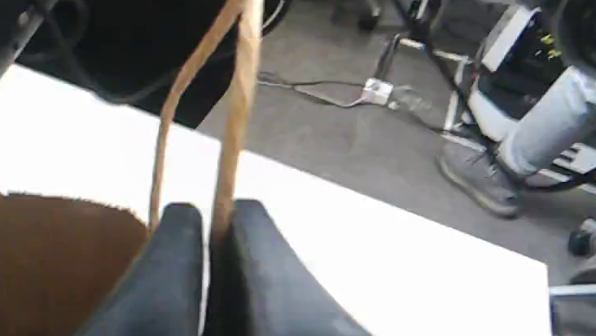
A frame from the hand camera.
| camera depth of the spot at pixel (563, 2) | 34.2 cm |
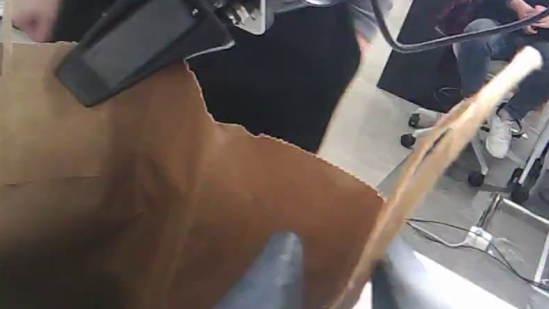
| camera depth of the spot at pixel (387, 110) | 358.7 cm |
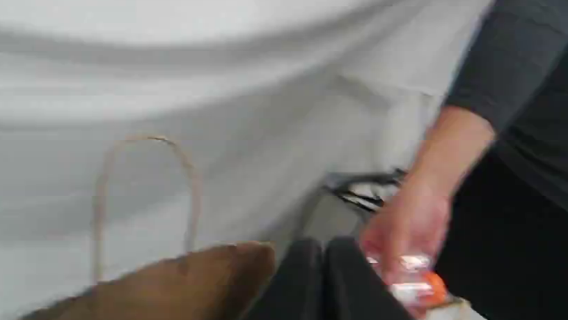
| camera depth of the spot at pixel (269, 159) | 151.2 cm |
